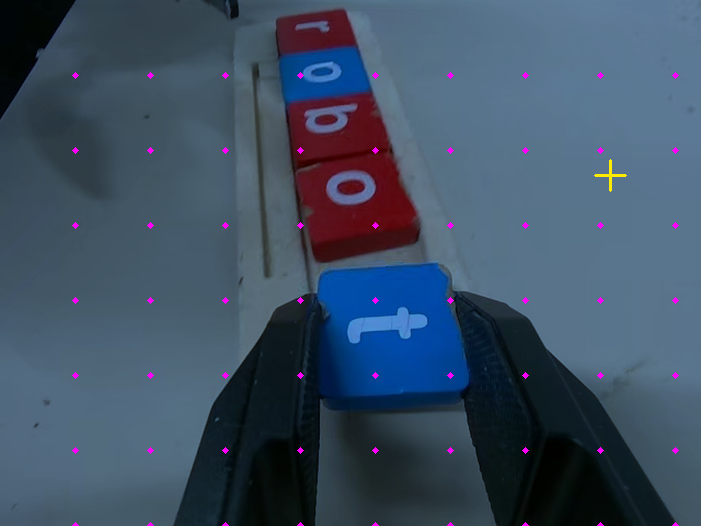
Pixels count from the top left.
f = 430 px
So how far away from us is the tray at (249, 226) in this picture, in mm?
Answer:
127 millimetres
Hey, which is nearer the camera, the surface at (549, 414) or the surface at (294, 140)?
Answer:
the surface at (549, 414)
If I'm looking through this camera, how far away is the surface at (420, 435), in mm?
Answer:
101 millimetres
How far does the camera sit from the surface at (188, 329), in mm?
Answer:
114 millimetres
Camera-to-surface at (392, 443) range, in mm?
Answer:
100 millimetres
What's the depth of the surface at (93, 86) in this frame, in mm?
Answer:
178 millimetres
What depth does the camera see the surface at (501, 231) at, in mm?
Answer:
130 millimetres
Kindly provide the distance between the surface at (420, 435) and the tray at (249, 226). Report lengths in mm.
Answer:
73 millimetres
